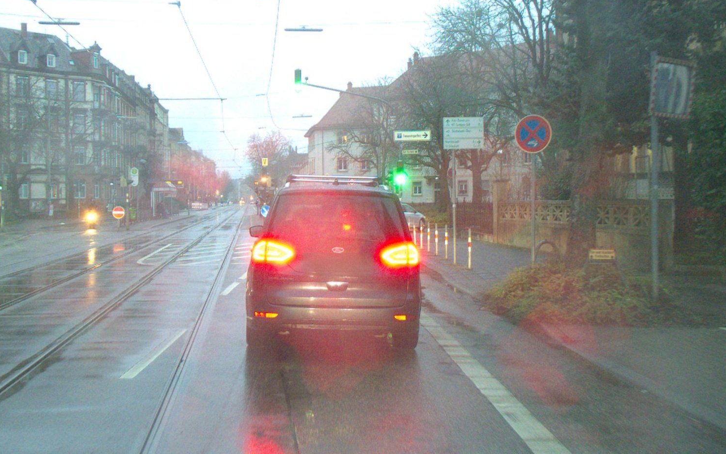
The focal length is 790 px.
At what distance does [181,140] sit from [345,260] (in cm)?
3662

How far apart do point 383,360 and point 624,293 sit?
4.53 meters

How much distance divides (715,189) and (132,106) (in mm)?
34403

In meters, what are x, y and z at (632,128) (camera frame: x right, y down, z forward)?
(5.29, -1.83, 15.57)

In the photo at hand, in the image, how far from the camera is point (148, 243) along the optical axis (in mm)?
42359

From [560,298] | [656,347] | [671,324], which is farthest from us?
[560,298]

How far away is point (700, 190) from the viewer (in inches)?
540

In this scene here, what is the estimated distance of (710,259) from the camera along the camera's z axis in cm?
1611

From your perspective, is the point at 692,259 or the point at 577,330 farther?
the point at 692,259

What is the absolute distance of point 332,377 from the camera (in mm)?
7365

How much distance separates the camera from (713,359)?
821 centimetres

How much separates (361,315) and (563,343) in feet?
10.7

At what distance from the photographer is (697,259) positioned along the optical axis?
16148 mm

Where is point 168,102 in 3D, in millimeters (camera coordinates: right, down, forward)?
(-10539, -6417, 42248)

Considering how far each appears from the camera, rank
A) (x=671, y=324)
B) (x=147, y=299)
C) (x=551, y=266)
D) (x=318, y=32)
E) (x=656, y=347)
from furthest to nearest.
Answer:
(x=147, y=299), (x=318, y=32), (x=551, y=266), (x=671, y=324), (x=656, y=347)

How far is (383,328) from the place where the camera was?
24.7 ft

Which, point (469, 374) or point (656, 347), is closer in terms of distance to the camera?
point (469, 374)

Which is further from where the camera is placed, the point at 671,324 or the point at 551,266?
the point at 551,266

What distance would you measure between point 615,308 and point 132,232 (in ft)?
116

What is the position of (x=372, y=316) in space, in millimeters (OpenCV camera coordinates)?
(90, 812, 7508)

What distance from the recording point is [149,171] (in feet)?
139

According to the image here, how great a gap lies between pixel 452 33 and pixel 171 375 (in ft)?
113

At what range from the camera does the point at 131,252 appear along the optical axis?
42.1 meters
